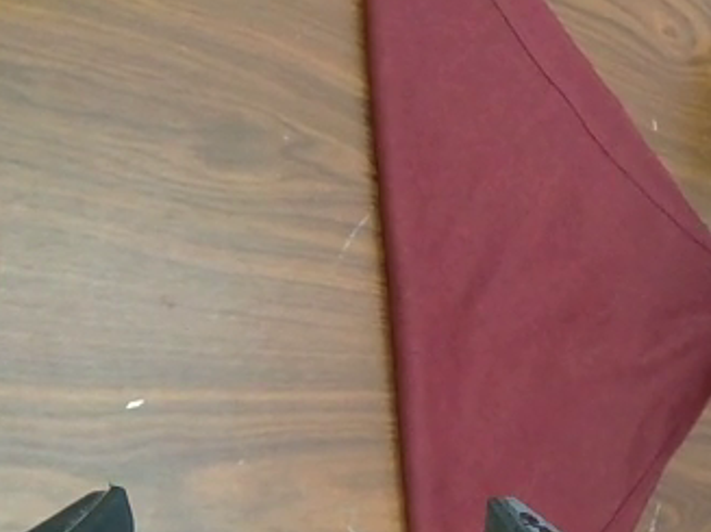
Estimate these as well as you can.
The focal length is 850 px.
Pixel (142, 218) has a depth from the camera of 43.1 centimeters.
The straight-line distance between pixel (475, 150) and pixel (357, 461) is 21.3 centimeters.
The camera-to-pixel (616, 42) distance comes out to 64.2 centimeters.
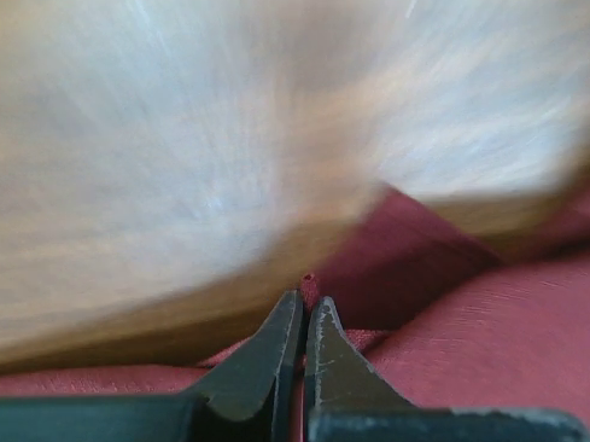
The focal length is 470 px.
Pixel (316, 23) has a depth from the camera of 17.6 centimeters.
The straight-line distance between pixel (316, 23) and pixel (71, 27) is 9.2 centimeters.
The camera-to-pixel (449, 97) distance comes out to 18.2 centimeters.
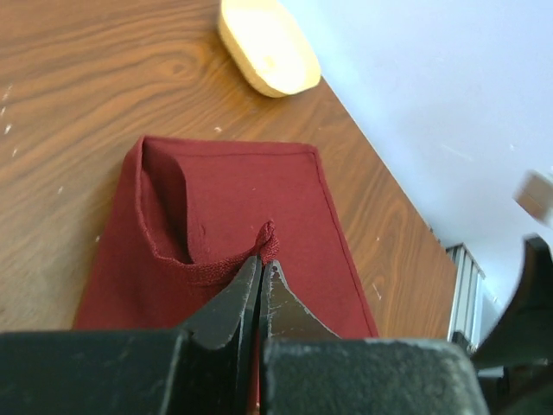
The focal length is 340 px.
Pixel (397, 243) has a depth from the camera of 54.1 centimeters.
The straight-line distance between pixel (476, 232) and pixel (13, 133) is 72.4 centimeters.
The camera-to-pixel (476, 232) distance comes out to 66.2 centimeters.
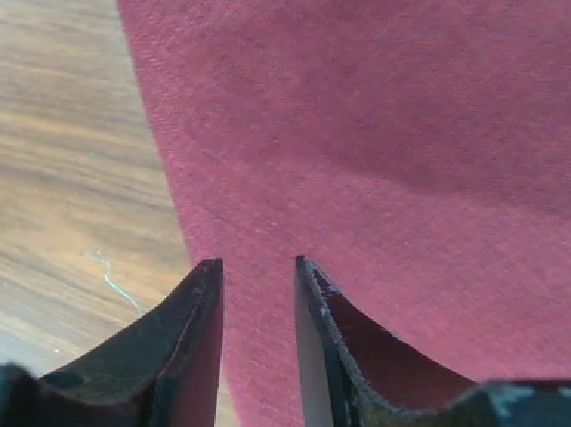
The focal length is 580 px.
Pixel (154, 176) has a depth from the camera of 21.3 centimeters.
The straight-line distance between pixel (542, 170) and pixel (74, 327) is 23.8 centimeters.
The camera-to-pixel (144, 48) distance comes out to 18.0 centimeters.
